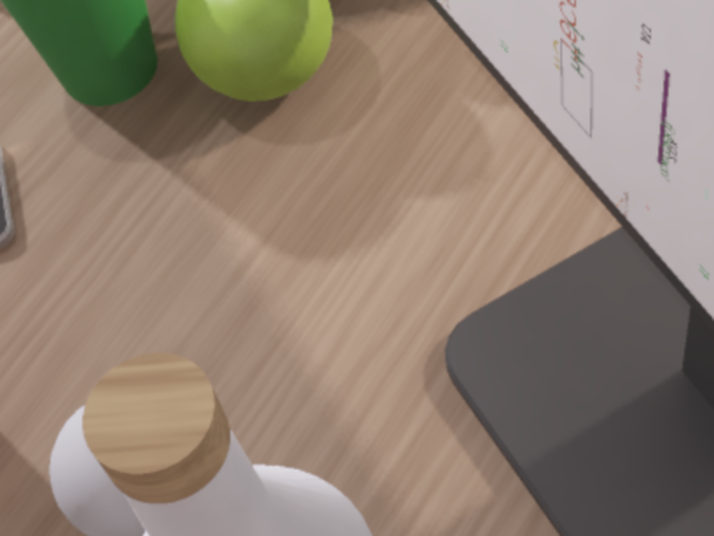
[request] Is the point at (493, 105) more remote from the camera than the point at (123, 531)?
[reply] Yes.
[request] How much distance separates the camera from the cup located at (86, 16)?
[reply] Approximately 690mm.
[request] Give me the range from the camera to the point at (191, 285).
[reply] Approximately 687mm.
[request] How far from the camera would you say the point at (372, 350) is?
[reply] Approximately 652mm.
